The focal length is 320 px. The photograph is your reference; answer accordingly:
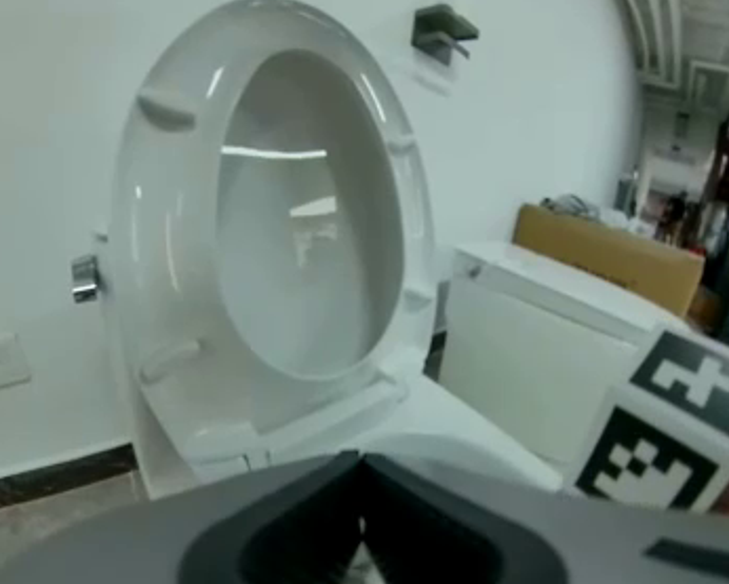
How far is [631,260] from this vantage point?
1.064 m

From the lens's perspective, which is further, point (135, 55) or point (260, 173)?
point (135, 55)

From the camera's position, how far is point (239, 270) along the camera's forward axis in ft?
0.929

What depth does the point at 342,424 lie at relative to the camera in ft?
1.040

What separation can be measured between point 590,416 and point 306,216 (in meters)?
0.817

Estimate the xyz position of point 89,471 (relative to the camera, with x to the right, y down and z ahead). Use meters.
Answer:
(-0.589, 0.377, 0.483)

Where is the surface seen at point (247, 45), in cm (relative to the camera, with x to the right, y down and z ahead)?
(-9.5, -20.7, 22.0)

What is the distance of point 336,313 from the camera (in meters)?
0.365

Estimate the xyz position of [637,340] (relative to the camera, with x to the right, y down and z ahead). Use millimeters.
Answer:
(604, 99, 575)

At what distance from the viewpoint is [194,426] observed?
0.223 meters

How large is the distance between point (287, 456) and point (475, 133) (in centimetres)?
110.5

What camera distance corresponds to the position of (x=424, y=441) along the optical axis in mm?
361

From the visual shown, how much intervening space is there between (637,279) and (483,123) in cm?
85.9

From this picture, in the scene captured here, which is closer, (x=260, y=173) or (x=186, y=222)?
(x=186, y=222)

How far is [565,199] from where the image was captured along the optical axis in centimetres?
129.1

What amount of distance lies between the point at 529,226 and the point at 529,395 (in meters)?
0.889

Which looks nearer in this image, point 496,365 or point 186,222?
point 186,222

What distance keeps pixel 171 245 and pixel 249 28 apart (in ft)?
0.647

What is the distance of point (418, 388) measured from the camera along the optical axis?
43.2 centimetres

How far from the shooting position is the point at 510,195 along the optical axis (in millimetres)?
1314

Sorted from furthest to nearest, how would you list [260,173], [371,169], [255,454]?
[371,169] → [260,173] → [255,454]

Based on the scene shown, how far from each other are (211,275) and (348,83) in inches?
9.35

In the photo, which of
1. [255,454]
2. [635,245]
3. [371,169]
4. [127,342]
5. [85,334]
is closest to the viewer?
[127,342]
